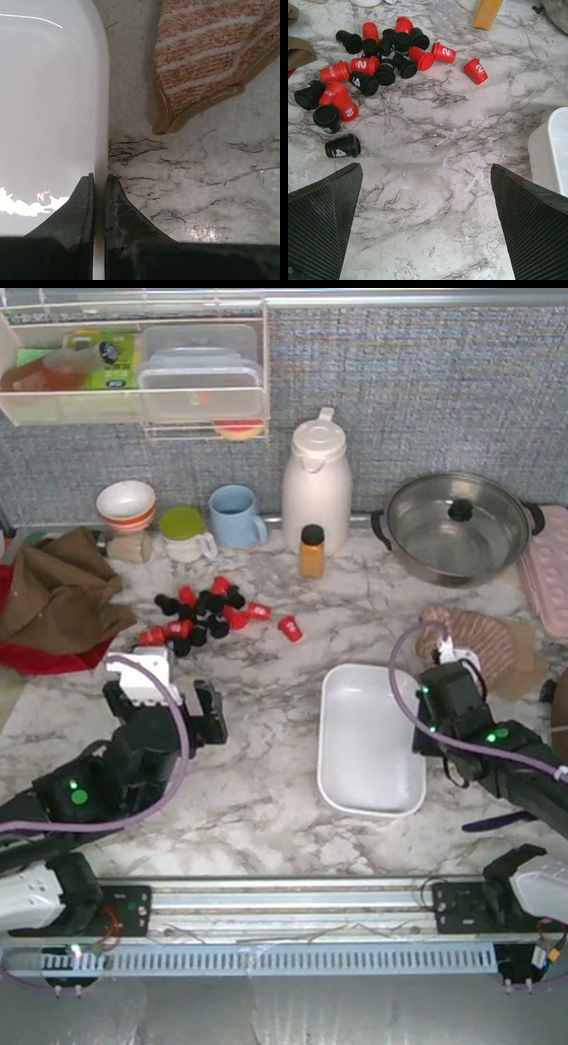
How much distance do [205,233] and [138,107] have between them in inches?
3.89

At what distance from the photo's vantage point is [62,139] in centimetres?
19.1

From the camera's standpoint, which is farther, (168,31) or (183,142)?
(183,142)

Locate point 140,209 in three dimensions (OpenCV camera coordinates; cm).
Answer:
(0.0, 4.9, 20.3)

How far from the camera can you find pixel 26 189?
0.196 m

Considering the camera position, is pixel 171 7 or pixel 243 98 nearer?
pixel 171 7

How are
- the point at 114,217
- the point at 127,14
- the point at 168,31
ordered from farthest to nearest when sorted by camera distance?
the point at 127,14 → the point at 168,31 → the point at 114,217

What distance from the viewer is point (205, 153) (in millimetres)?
197

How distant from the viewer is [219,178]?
0.199 meters

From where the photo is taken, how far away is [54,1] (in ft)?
0.580

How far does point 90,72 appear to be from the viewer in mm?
185

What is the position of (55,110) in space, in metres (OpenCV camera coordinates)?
(-0.056, -0.020, 0.188)

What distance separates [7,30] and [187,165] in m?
0.148

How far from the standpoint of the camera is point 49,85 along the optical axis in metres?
0.186

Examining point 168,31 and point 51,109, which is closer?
point 168,31

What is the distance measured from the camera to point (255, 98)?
192 millimetres

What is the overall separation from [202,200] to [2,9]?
0.181 metres

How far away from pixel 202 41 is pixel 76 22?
7.8 centimetres

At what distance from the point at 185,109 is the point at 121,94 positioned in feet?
0.152

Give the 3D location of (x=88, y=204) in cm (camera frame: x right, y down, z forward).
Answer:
(-1.8, 2.3, 10.0)

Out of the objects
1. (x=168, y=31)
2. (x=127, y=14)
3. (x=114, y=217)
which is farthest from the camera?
(x=127, y=14)

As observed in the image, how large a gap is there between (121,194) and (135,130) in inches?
3.39

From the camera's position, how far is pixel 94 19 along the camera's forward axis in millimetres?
181
